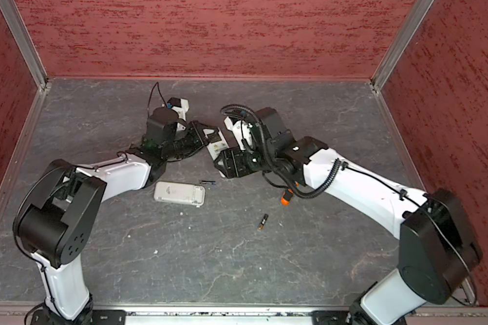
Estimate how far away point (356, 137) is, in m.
1.089
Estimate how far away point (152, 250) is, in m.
0.863
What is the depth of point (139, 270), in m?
0.835
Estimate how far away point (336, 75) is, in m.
1.285
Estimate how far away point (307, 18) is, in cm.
107.3
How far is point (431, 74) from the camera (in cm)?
101.2
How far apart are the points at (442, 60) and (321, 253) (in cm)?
62.2
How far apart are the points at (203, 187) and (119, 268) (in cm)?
29.2
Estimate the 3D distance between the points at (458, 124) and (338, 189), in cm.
56.9
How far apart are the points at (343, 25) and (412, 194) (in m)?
0.749
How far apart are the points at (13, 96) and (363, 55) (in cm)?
115.0
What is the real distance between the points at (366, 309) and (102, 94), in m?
0.937
